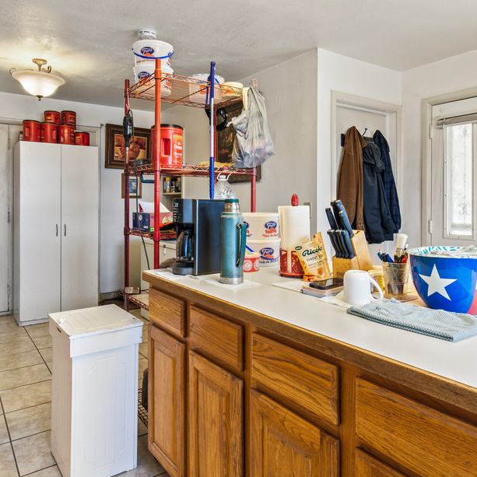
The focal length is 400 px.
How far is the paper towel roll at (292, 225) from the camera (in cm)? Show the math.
Endpoints: (290, 205), (290, 250)
Real size ≈ 17.3 cm
Size in pixels = 250 − 205 = 45 px
Distance = focal length × real size ÷ size in pixels = 400 × 17.3 ÷ 45 = 153.8 cm
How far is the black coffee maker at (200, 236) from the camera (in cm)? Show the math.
Endpoints: (197, 199), (197, 274)
Real size ≈ 31.3 cm
Size in pixels = 274 − 199 = 75 px
Distance = focal length × real size ÷ size in pixels = 400 × 31.3 ÷ 75 = 166.9 cm
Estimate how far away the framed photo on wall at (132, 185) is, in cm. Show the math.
Endpoints: (131, 175), (131, 198)
Real size ≈ 28.8 cm
Size in pixels = 198 − 175 = 23 px
Distance = focal length × real size ÷ size in pixels = 400 × 28.8 ÷ 23 = 500.9 cm
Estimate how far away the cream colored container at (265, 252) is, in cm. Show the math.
Endpoints: (246, 252), (279, 252)
Real size ≈ 15.3 cm
Size in pixels = 279 − 246 = 33 px
Distance = focal length × real size ÷ size in pixels = 400 × 15.3 ÷ 33 = 185.5 cm
